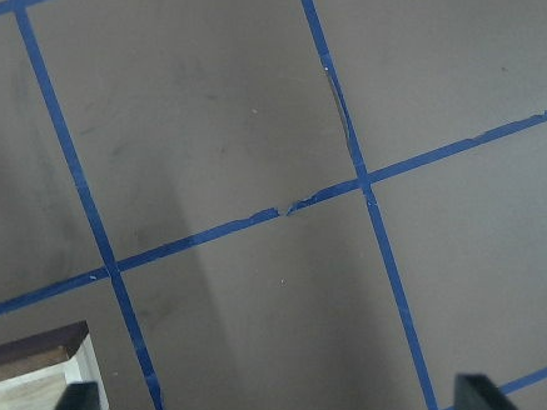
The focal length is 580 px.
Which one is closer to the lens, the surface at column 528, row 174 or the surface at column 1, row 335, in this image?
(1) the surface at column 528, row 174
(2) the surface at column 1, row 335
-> 2
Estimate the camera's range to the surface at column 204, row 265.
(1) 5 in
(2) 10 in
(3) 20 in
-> 3
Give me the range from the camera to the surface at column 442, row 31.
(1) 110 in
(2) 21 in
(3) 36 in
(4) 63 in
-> 2
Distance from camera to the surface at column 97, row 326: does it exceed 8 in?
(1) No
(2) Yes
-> 2
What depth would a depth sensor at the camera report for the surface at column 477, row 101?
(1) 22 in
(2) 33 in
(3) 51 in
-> 1
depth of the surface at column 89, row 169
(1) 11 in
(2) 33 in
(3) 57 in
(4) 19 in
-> 4
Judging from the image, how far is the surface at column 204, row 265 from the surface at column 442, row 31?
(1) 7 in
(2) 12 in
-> 2
